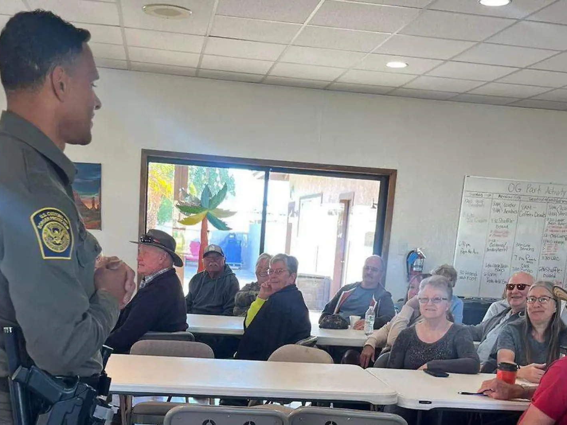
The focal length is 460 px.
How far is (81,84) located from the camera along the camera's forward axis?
1.01 metres

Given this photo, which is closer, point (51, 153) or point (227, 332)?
point (51, 153)

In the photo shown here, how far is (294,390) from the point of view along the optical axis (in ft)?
6.56

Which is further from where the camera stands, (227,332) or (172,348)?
(227,332)

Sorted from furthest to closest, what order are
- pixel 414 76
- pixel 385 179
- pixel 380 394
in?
pixel 385 179 > pixel 414 76 > pixel 380 394

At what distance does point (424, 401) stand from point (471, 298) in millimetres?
3551

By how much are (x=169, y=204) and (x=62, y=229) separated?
13.5ft

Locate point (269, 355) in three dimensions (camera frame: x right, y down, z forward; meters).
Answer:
(-0.09, 0.89, 2.90)

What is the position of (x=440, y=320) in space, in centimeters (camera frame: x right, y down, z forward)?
(91, 63, 276)

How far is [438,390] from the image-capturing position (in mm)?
2215

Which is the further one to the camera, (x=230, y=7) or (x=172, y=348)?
(x=230, y=7)

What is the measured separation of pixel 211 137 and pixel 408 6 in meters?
2.51

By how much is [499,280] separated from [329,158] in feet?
7.83

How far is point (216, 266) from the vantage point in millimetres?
4521

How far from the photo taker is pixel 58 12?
3.18 metres

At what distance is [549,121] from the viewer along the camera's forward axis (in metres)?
5.45

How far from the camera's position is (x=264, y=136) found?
4930 millimetres

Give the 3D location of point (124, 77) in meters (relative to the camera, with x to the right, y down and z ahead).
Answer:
(-1.61, -1.37, 4.62)

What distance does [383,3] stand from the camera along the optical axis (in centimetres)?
285

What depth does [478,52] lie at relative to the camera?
3639 millimetres

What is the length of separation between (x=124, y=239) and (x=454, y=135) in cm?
378

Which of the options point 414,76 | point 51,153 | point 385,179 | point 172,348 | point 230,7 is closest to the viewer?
point 51,153

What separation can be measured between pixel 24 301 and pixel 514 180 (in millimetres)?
5523
